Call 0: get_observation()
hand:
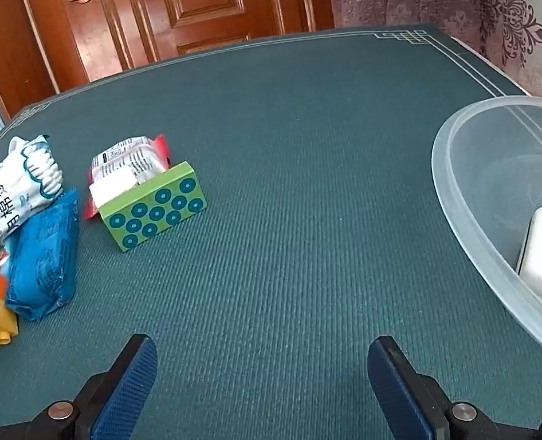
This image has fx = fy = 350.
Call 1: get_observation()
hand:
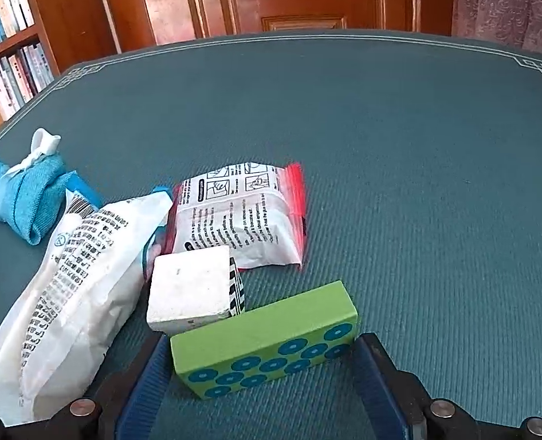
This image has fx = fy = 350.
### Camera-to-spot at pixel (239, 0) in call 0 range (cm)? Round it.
76 cm

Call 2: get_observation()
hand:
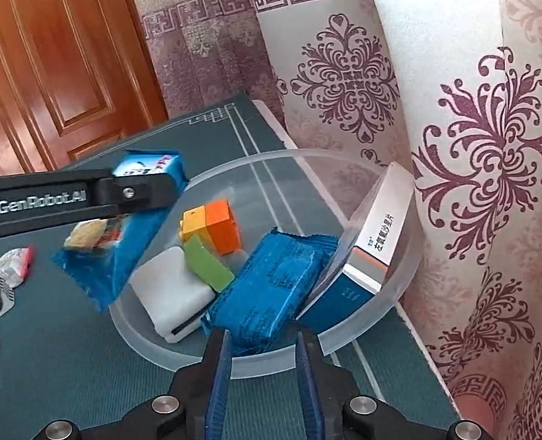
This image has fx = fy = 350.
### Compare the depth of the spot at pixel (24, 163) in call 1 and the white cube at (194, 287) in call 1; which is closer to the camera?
the white cube at (194, 287) in call 1

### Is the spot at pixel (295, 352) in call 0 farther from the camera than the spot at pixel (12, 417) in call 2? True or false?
false

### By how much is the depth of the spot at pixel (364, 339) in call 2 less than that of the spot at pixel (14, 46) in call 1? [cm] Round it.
51 cm

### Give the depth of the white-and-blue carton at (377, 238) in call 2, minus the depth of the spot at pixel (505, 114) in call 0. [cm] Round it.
-3 cm

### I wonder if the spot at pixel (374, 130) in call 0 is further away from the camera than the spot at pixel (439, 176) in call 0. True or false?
true

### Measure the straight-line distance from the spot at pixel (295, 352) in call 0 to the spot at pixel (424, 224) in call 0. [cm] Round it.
10 cm

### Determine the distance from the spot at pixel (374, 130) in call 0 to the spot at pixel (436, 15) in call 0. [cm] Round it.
37 cm

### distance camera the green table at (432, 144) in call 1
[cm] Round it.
20 cm

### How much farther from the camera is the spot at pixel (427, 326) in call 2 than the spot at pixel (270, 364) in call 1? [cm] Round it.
10 cm

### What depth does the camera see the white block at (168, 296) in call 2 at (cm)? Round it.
21 cm

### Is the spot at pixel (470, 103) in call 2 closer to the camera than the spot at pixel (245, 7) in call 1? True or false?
true

